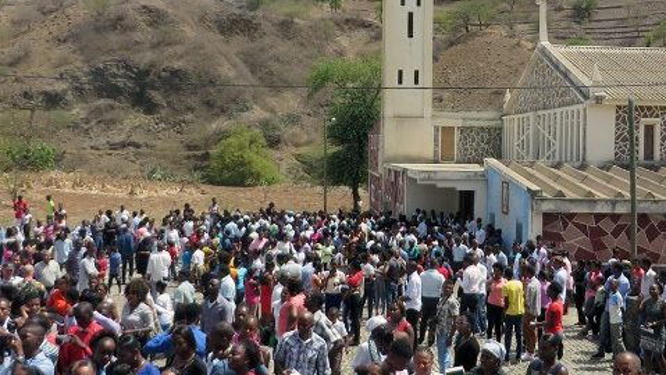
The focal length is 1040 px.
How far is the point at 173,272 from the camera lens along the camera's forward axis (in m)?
22.4

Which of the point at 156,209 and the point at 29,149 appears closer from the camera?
the point at 156,209

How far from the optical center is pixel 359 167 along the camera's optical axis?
5312 centimetres

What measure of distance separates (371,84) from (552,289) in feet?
142

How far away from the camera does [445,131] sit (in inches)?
1633

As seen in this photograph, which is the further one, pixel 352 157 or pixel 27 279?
pixel 352 157

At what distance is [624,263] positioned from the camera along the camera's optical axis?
1644cm

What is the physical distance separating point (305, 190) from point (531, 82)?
78.2ft

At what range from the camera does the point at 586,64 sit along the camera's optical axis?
32.8m

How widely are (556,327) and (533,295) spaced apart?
114 cm

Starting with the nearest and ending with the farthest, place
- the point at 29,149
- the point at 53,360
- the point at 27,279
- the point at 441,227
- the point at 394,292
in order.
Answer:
the point at 53,360, the point at 27,279, the point at 394,292, the point at 441,227, the point at 29,149

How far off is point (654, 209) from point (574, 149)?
746 centimetres

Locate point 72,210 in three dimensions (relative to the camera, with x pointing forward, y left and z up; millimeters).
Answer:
(43300, 10682, -934)

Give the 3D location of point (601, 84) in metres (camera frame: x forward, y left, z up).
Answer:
(30.11, -7.91, 3.05)

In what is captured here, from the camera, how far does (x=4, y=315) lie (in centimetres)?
1033

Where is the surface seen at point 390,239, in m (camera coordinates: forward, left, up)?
(23.06, -1.27, -1.16)

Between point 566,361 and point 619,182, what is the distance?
12.2 meters

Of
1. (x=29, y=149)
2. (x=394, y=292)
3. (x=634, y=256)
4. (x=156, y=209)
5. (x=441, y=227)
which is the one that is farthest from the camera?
(x=29, y=149)

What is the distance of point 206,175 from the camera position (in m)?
67.5

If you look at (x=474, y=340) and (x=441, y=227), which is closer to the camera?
(x=474, y=340)

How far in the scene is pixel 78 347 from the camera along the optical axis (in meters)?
8.94

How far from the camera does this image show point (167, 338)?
9.63 meters

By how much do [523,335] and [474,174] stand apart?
17891 mm
